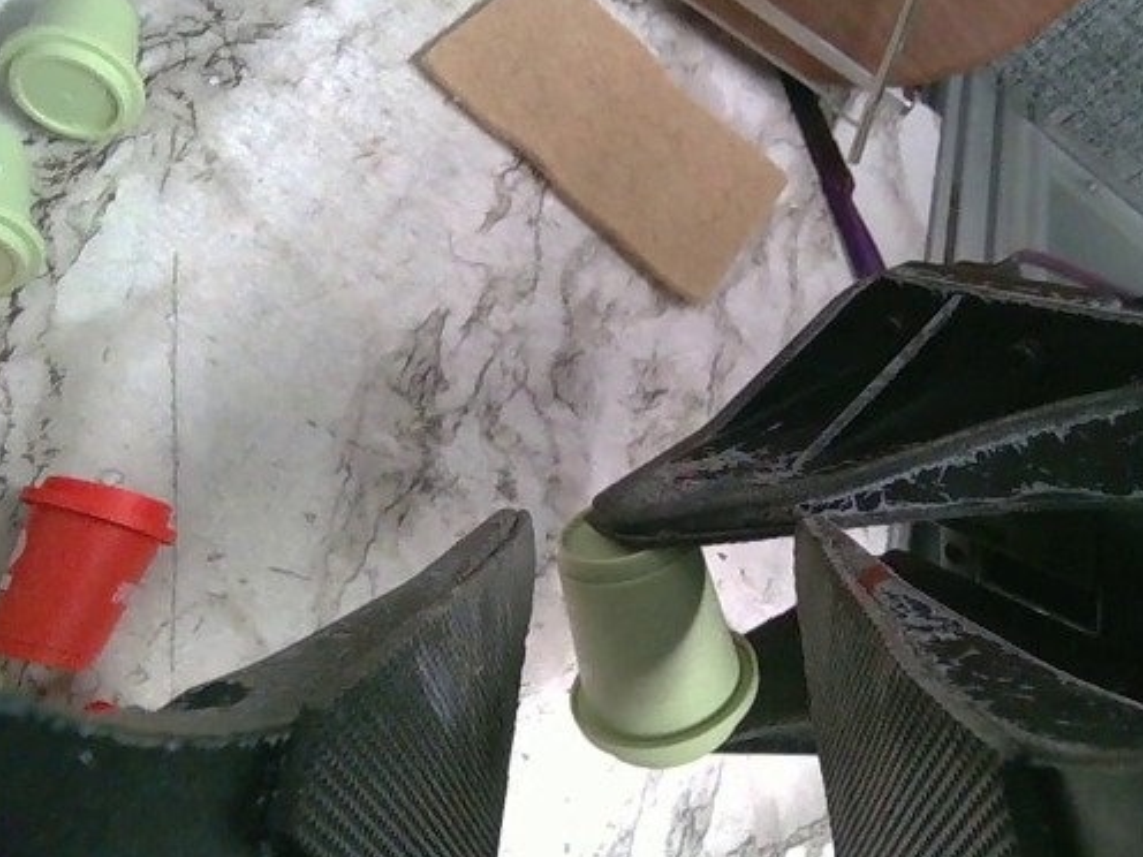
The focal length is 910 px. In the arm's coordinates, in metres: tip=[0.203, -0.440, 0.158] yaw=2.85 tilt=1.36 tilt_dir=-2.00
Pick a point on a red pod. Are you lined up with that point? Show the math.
Red pod: at (91, 540)
Going straight down, the gripper lands at: (623, 537)
Error right in the image ≈ -0.083 m
Error up in the image ≈ 0.020 m
Image right, in the arm's axes = (cos(yaw), sin(yaw)) = (cos(2.85), sin(2.85)) = (-0.958, 0.287)
Image up, in the arm's axes = (-sin(yaw), cos(yaw)) = (-0.287, -0.958)
Move = error right × image right + error up × image up = -0.083 × (-0.958, 0.287) + 0.020 × (-0.287, -0.958) = (0.074, -0.043) m
New position = tip + move = (0.203, -0.440) + (0.074, -0.043) = (0.277, -0.483) m
Length of the move = √(0.074² + (-0.043)²) = 0.086 m
Lined up (within 0.02 m)? 0.086 ≥ 0.02, so no
